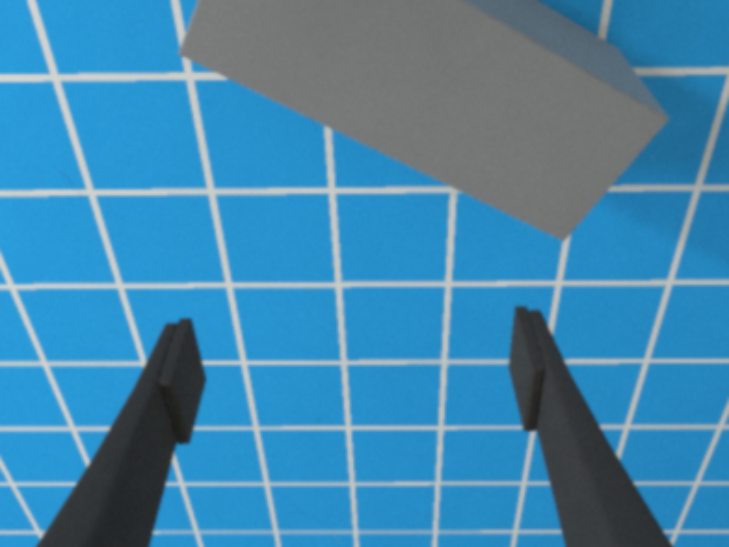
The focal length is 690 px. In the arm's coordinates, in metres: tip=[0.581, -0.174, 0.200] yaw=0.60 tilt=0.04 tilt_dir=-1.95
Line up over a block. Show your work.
Block: at (415, 49)
Going straight down, the gripper lands at: (370, 97)
Offset right in the picture ≈ 0.013 m
Offset up in the picture ≈ 0.033 m
Picture right, in the arm's axes = (cos(yaw), sin(yaw)) = (cos(0.60), sin(0.60)) = (0.825, 0.565)
Picture up, in the arm's axes = (-sin(yaw), cos(yaw)) = (-0.565, 0.825)
Move = offset right × picture right + offset up × picture up = 0.013 × (0.825, 0.565) + 0.033 × (-0.565, 0.825) = (-0.008, 0.035) m
New position = tip + move = (0.581, -0.174) + (-0.008, 0.035) = (0.573, -0.139) m
Length of the move = √((-0.008)² + 0.035²) = 0.036 m
Lined up before moving (within 0.02 m)? 0.036 ≥ 0.02, so no
